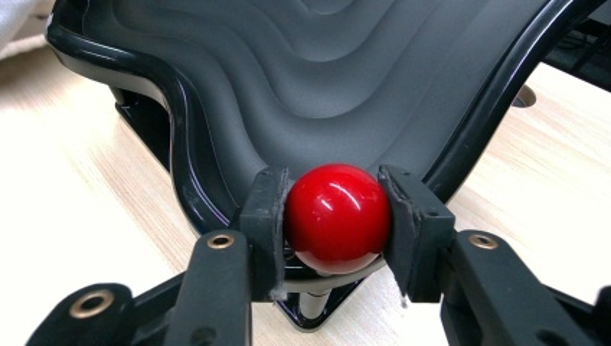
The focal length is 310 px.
closest to lens, the point at (446,293) or the point at (284,322): The point at (446,293).
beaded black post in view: No.
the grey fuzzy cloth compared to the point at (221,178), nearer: Not in the image.
spatial distance the point at (533,98) to the red knob at (339,216): 38 cm.
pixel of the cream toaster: Not in this picture.
